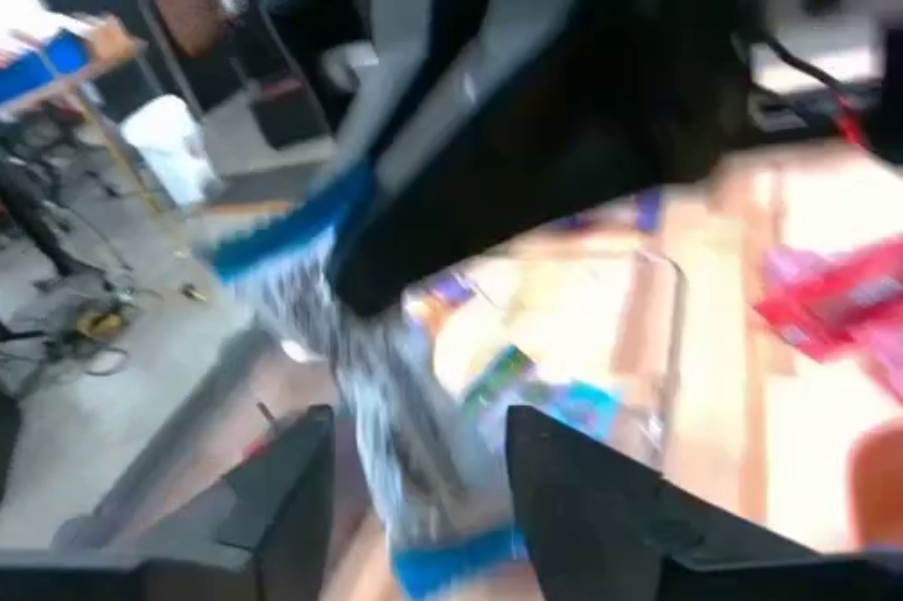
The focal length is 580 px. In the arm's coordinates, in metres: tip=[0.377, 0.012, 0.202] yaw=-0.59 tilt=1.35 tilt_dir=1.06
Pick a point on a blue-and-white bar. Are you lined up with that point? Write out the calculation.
Blue-and-white bar: pixel (383, 422)
Spot straight below the gripper: (445, 485)
Gap right in the image ≈ -0.008 m
Gap up in the image ≈ 0.005 m
Image right, in the arm's axes = (cos(yaw), sin(yaw)) = (cos(-0.59), sin(-0.59)) = (0.831, -0.556)
Image up, in the arm's axes = (-sin(yaw), cos(yaw)) = (0.556, 0.831)
Move = gap right · image right + gap up · image up = -0.008 · (0.831, -0.556) + 0.005 · (0.556, 0.831) = (-0.004, 0.009) m
New position = tip + move = (0.377, 0.012) + (-0.004, 0.009) = (0.373, 0.021) m
Length of the move = √((-0.004)² + 0.009²) = 0.010 m
Lined up (within 0.02 m)? 0.010 < 0.02, so yes
